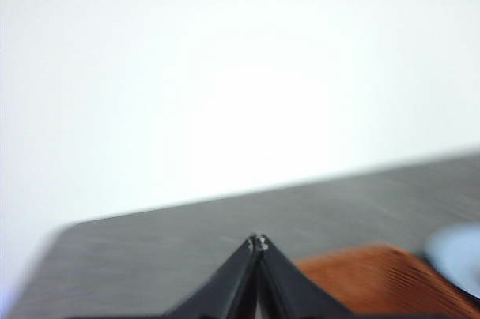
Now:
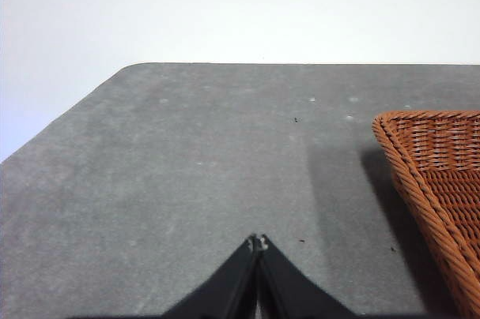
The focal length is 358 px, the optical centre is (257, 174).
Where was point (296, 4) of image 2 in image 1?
[196, 154]
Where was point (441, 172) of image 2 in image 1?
hidden
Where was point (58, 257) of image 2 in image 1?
out of view
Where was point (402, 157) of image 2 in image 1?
hidden
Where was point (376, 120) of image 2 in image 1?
hidden
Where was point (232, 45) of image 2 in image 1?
[148, 194]
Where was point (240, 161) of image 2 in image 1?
out of view
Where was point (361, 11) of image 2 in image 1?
[249, 150]
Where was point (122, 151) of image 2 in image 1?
out of view
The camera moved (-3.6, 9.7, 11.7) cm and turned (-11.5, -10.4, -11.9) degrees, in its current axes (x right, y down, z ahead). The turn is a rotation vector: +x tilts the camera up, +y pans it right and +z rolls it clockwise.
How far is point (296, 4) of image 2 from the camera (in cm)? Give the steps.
Same point in image 1: (196, 154)
Lens distortion: small
Without the rotation = (196, 154) rotated by (11.5, 10.4, 11.9) degrees = (273, 75)
Disparity in y = 75 - 4 = 71 px
Pixels from centre = 75 - 174 = -99 px
Depth = (focal length * move down - pixels from centre * move ahead) / disparity = (358 * 9.7 - (-99) * 11.7) / 71 = (3472.6 - (-1158.3)) / 71 = 4630.9 / 71 = 65.2 cm
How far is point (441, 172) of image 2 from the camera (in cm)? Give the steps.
Same point in image 1: hidden, so can't triangulate
Depth ≈ 36.4 cm
